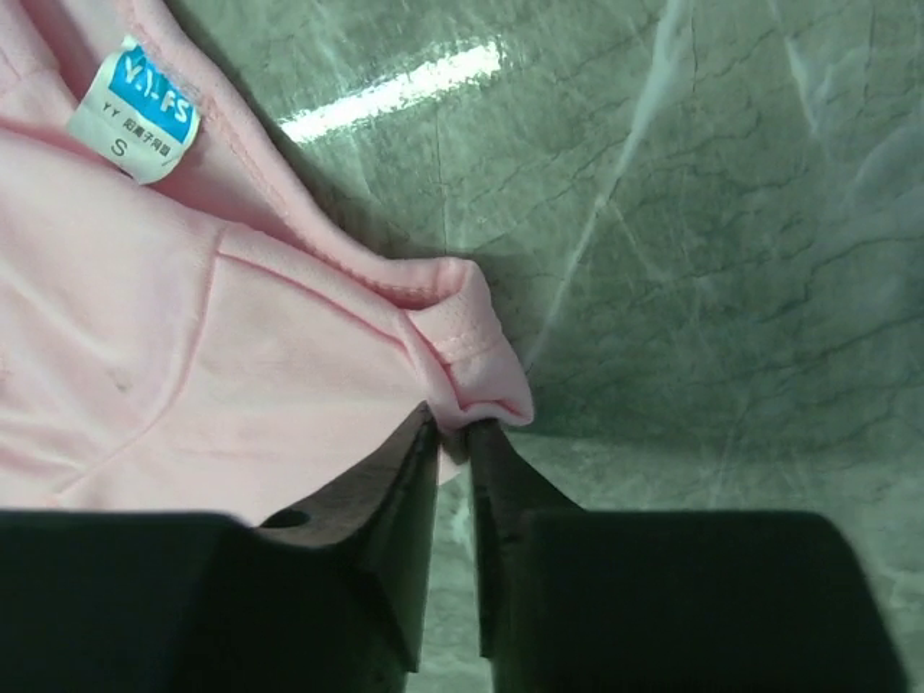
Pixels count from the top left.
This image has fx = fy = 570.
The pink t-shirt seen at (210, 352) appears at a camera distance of 16.6cm.
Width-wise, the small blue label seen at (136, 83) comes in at 1.0cm.
